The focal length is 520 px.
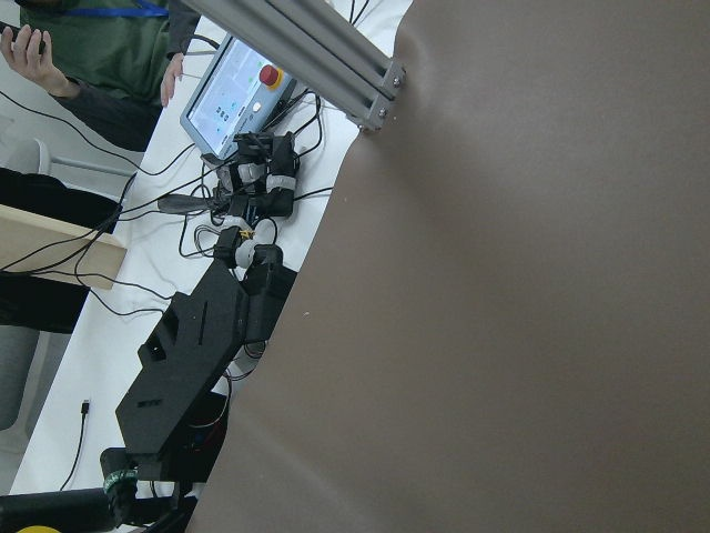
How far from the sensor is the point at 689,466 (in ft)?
0.978

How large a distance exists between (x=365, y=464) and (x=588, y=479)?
0.181 m

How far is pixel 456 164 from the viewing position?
44.8 centimetres

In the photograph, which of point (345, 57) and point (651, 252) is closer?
point (651, 252)

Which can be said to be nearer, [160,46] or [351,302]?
[351,302]

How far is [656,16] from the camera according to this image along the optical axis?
0.369m

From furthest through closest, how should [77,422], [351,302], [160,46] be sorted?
[160,46], [77,422], [351,302]

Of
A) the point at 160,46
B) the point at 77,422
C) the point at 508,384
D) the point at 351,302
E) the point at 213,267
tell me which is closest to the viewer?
the point at 508,384

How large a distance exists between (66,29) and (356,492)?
4.173ft

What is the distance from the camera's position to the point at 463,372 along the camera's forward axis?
0.402m

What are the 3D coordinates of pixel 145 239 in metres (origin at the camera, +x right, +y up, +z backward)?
(-0.403, 0.058, -0.991)

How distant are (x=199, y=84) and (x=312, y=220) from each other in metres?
0.415

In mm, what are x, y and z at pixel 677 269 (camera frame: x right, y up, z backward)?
(203, 0, -325)

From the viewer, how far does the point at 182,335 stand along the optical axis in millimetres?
608

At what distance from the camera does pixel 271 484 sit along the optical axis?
0.503 meters

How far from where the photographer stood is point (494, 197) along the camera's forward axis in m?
0.419

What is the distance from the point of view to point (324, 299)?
1.676ft

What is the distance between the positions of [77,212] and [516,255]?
127.5 cm

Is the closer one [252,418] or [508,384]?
[508,384]

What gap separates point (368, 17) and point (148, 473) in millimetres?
650

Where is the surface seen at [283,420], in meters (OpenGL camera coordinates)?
(-0.071, -0.149, -0.510)

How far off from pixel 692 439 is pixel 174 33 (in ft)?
3.944

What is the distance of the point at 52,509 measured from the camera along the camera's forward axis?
765 millimetres
